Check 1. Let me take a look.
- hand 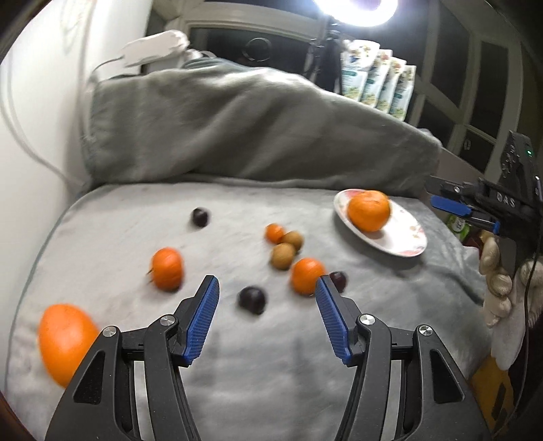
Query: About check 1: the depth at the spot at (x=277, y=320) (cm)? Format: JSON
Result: {"answer_cm": 18}
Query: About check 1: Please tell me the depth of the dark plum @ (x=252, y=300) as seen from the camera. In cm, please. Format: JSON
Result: {"answer_cm": 18}
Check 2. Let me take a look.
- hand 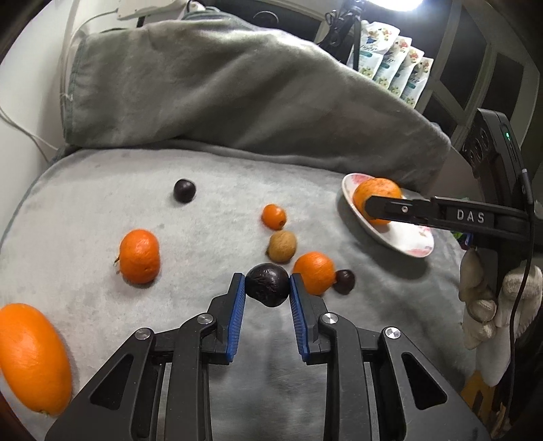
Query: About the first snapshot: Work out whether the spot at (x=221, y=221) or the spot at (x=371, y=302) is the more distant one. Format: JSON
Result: {"answer": "spot at (x=221, y=221)"}
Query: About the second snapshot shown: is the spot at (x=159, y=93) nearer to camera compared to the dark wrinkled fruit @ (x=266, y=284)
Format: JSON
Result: {"answer": false}
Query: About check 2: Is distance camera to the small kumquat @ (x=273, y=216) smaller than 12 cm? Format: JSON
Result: {"answer": false}
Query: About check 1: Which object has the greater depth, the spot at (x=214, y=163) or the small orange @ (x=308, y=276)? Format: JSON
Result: {"answer": "spot at (x=214, y=163)"}
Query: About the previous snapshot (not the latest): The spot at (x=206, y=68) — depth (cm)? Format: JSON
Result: {"answer_cm": 24}
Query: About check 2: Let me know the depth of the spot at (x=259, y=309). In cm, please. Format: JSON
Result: {"answer_cm": 15}
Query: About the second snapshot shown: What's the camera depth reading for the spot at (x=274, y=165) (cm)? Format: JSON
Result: {"answer_cm": 32}
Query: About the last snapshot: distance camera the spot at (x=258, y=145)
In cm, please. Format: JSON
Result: {"answer_cm": 32}
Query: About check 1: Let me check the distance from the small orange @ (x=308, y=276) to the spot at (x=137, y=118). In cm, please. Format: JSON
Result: {"answer_cm": 34}
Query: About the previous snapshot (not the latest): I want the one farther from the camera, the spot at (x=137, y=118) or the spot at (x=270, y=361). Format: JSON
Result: {"answer": "spot at (x=137, y=118)"}
